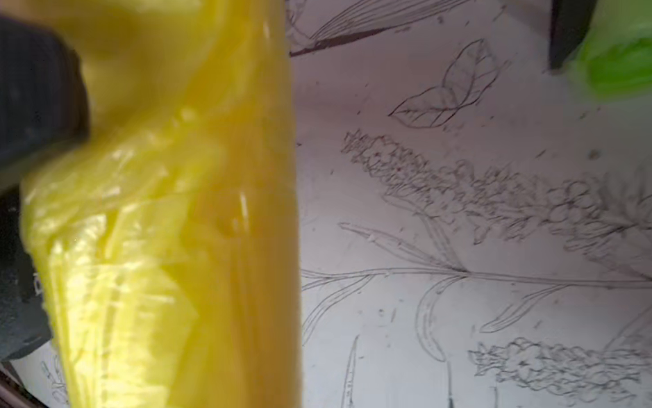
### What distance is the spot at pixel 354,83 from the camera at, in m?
0.367

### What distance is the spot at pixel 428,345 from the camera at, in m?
0.303

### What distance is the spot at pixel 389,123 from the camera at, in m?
0.351

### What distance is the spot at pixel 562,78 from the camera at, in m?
0.329

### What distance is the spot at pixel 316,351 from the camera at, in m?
0.320

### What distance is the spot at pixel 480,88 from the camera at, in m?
0.340

